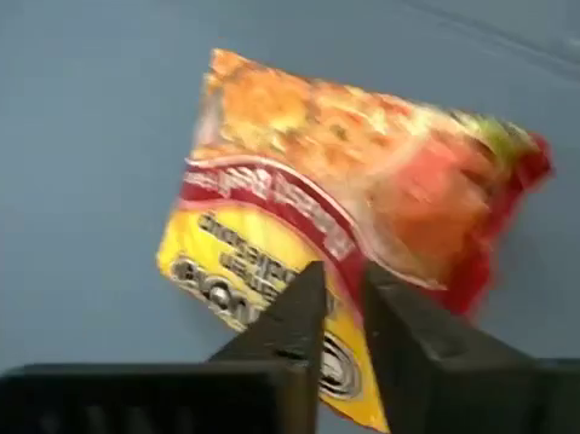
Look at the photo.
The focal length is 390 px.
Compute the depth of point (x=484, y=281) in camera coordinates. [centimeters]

Approximately 10.4 centimeters

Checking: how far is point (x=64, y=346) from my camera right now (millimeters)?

Approximately 253 millimeters

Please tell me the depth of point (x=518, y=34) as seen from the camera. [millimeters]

Approximately 123 millimeters

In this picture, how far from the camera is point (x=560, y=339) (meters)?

Approximately 0.118 meters

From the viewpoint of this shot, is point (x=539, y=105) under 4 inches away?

No

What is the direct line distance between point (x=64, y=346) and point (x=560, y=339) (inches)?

Approximately 10.5 inches

